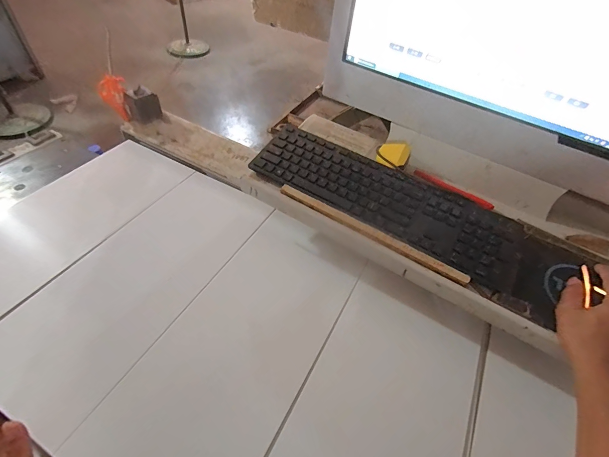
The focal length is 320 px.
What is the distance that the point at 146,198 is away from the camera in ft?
2.102

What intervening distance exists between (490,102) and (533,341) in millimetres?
347

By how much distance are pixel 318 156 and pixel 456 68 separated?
0.252 metres

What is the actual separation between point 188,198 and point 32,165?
1.565 ft

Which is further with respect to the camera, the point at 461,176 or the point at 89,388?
the point at 461,176

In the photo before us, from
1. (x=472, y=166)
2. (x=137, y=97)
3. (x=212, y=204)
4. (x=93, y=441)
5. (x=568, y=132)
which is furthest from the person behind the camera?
(x=137, y=97)

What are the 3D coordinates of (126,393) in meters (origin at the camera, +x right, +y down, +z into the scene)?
(-0.221, 0.205, 0.401)

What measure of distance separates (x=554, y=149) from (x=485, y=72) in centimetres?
15.6

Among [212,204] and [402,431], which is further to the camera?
[212,204]

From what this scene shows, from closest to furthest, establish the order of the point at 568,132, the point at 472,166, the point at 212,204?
the point at 568,132 → the point at 472,166 → the point at 212,204

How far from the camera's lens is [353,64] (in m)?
0.576

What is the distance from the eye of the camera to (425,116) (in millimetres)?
564

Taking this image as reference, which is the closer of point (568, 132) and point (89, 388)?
point (89, 388)

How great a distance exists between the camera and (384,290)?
1.802 ft

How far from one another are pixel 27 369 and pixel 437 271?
1.826 feet

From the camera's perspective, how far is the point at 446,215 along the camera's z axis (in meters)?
0.508

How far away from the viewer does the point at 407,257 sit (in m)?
0.477

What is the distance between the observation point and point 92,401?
1.273 feet

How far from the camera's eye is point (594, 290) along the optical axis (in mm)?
433

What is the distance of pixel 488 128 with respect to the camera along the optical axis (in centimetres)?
51.4

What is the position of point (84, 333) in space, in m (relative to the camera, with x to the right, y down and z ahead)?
(-0.303, 0.145, 0.445)

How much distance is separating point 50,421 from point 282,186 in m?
0.426

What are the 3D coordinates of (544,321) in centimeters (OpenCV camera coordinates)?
(32.7, 12.7, 44.1)
